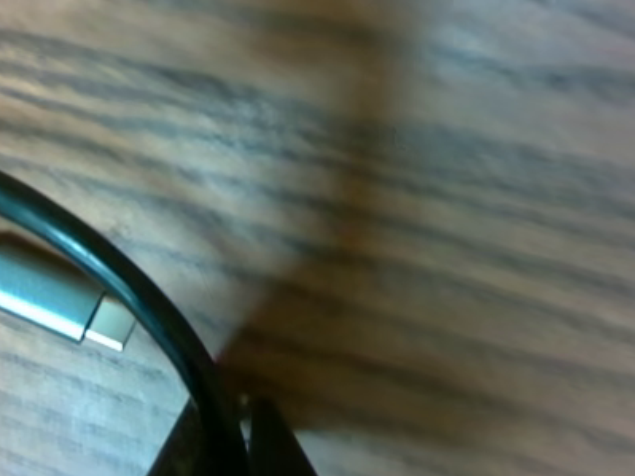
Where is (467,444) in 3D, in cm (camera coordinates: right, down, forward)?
(2.7, 3.8, 10.0)

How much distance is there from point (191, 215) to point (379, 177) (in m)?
0.033

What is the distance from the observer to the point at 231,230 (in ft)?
0.292

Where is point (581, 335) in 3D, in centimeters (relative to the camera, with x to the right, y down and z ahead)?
(4.4, 1.6, 9.4)

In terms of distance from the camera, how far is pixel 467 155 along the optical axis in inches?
3.39

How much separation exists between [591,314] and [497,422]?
25 millimetres

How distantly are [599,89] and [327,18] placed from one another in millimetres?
42

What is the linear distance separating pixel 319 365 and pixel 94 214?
0.161 ft

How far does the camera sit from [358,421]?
0.323 feet

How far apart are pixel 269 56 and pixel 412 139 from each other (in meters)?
0.026

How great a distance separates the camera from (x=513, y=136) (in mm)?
85

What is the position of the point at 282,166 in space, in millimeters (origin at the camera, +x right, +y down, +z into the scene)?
(-6, -12, 86)

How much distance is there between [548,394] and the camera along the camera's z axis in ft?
0.318

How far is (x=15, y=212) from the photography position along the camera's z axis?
0.081m

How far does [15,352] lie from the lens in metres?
0.095

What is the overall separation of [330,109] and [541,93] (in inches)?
1.26

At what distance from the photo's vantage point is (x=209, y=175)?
8.7cm

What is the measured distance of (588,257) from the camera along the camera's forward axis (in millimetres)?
90
